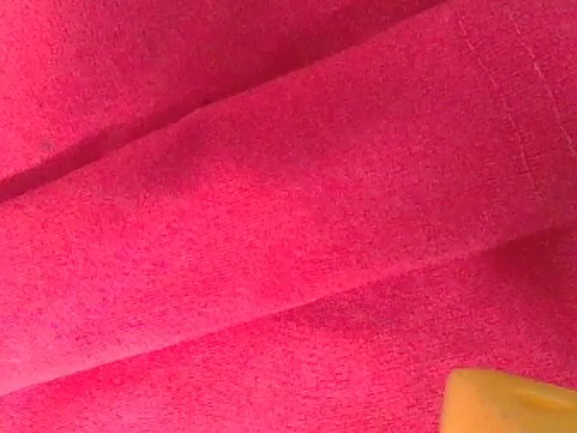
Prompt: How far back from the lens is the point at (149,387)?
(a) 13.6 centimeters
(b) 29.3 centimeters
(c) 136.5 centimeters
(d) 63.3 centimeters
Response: a

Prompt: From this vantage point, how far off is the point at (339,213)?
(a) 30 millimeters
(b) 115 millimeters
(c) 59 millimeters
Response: b

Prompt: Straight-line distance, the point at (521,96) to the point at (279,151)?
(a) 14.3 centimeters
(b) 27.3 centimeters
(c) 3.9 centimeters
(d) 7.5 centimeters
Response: c

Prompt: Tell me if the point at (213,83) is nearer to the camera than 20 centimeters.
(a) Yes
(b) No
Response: a

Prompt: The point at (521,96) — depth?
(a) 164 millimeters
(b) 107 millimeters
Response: b

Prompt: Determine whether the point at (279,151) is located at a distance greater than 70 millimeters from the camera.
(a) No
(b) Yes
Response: b

